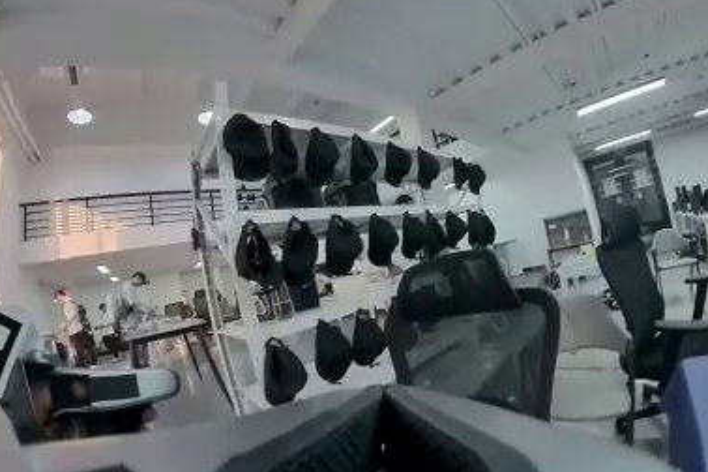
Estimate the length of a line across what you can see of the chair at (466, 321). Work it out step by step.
Physical size: about 48.5 cm
Edges: (390, 302), (557, 345)
Size in pixels = sqrt((557 - 390)^2 + (345 - 302)^2) = 172 px
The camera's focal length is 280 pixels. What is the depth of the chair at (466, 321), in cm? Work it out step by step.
Depth = focal length * physical size / size in pixels = 280 * 48.5 / 172 = 79.0 cm
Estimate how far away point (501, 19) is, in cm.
198.1
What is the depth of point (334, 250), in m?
1.181
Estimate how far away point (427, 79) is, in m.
2.817
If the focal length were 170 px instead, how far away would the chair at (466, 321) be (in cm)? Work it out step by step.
Depth = focal length * physical size / size in pixels = 170 * 48.5 / 172 = 47.9 cm
